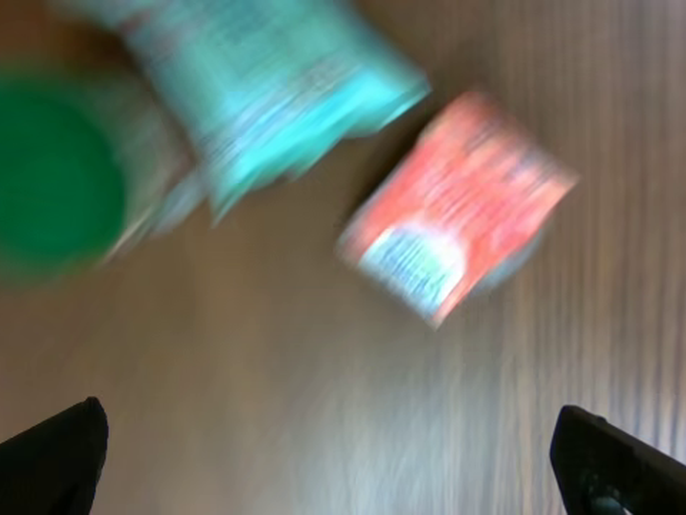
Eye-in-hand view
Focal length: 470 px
Must the jaws be moved left so they line up with the green lid? yes
How far vertically does the green lid sit from the gripper's forward line, in the gripper's own frame? I need it in centimetres. No need to be exact. 3 centimeters up
Tell me the along-axis distance from the gripper's tips to the green lid. I need it in centimetres. No need to be exact. about 7 centimeters
